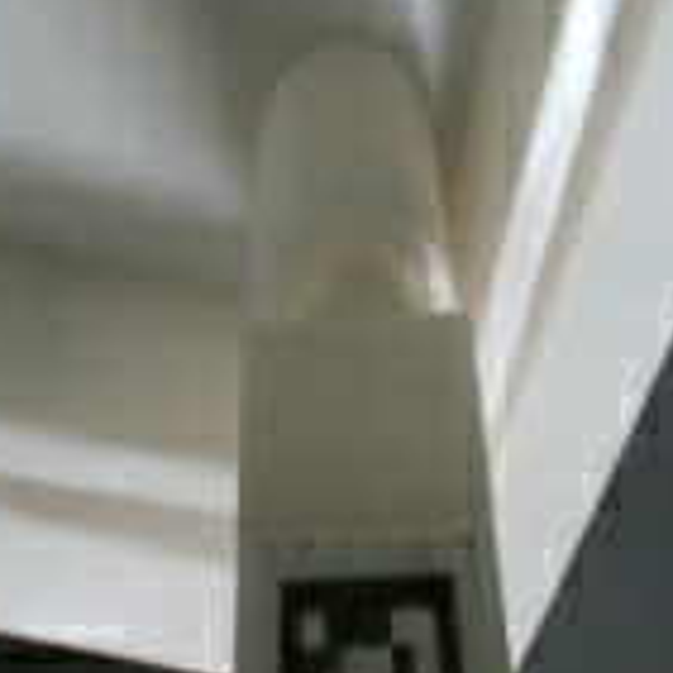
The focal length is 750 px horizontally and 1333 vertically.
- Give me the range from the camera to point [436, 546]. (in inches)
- The camera is 3.3 inches from point [436, 546].
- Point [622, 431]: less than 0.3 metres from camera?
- yes
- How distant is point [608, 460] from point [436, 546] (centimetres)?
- Just about 6.1 centimetres.
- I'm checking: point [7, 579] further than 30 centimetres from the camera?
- no
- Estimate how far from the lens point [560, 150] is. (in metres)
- I'd estimate 0.106 metres.
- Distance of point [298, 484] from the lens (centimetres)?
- 8.5 centimetres.
